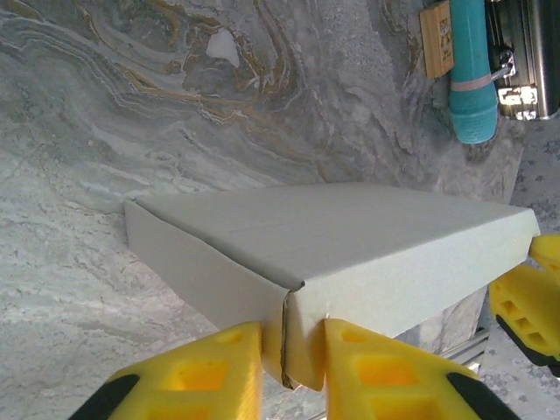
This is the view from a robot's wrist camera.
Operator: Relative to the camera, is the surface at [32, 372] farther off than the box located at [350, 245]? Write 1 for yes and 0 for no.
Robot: 1
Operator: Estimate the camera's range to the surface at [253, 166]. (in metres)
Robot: It's roughly 0.224 metres from the lens.
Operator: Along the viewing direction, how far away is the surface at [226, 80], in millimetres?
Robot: Somewhere near 199 millimetres.
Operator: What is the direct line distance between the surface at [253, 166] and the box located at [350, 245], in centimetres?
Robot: It's about 12.1 centimetres.
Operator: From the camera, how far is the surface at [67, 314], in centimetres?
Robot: Looks like 17.0 centimetres.
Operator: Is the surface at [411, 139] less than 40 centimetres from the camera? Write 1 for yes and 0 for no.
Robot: 1
